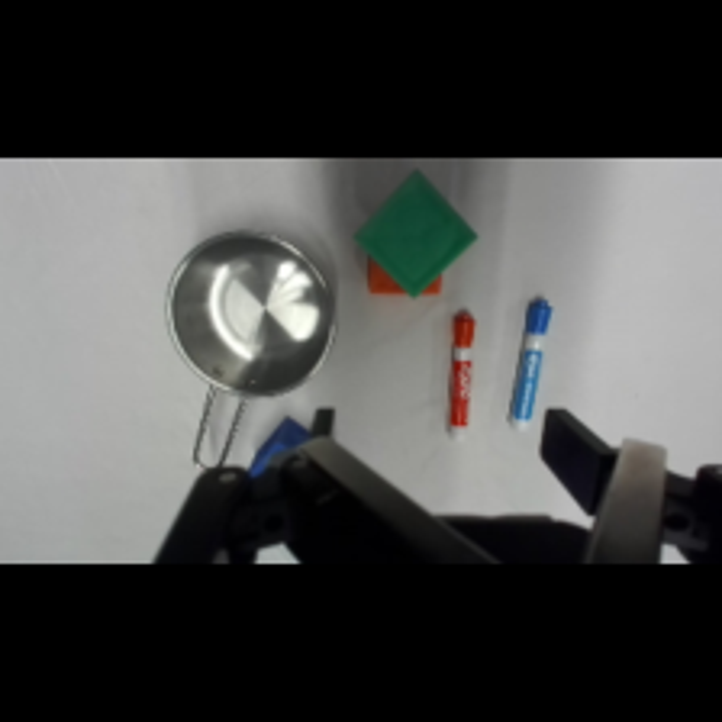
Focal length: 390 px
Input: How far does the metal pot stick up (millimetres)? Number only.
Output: 44
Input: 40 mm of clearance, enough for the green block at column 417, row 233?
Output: no
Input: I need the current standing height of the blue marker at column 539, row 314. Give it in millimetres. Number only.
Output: 16
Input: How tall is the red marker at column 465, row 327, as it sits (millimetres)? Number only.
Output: 16
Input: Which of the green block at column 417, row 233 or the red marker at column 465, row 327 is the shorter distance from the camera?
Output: green block
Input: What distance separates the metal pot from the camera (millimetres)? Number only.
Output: 357
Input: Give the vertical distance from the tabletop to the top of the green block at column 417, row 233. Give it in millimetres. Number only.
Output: 103
